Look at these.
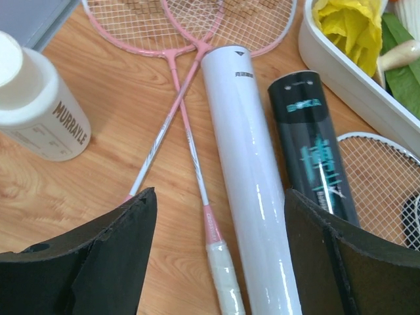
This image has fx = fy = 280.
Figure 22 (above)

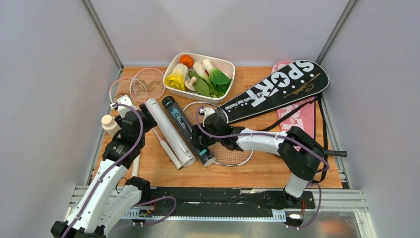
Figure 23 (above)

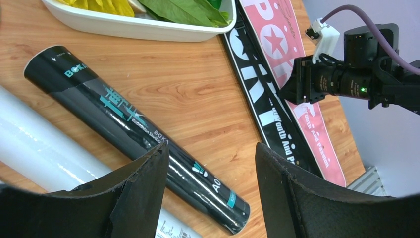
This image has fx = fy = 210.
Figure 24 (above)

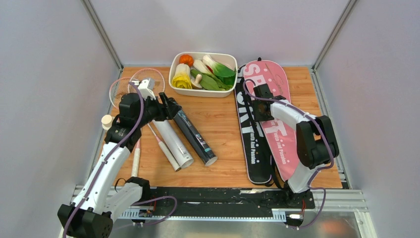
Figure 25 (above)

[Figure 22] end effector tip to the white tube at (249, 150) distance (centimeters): 17
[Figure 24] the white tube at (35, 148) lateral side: left
